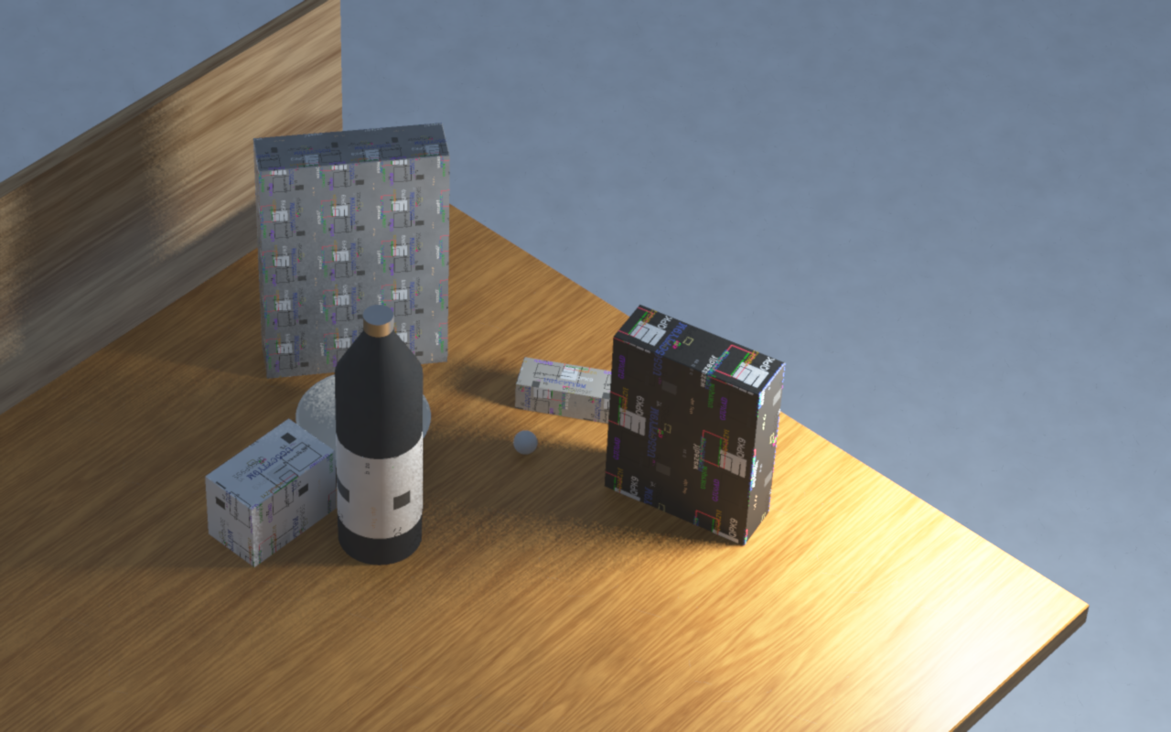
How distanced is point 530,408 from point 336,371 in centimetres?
36.0

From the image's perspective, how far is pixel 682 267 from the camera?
475.1 cm

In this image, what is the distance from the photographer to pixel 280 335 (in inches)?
138.32

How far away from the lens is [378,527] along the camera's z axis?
331.9cm

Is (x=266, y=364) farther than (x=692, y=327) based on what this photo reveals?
Yes

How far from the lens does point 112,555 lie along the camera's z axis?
335.4 centimetres

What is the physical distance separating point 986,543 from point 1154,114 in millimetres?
1801

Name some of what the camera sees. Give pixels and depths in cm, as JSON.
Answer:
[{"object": "box", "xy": [351, 242], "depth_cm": 344.0}]

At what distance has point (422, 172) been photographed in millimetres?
3391

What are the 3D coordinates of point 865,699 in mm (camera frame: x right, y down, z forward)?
(281, 334, 3249)

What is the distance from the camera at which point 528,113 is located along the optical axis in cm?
500.0

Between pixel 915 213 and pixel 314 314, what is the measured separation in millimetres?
1580

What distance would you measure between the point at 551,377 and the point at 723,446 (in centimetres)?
27.5

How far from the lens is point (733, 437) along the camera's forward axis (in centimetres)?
330.5

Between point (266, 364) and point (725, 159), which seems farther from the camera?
point (725, 159)

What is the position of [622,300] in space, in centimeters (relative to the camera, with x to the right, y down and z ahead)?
(5.4, -9.5, 469.4)

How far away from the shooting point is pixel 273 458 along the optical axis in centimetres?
334.4

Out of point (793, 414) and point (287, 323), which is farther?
point (793, 414)
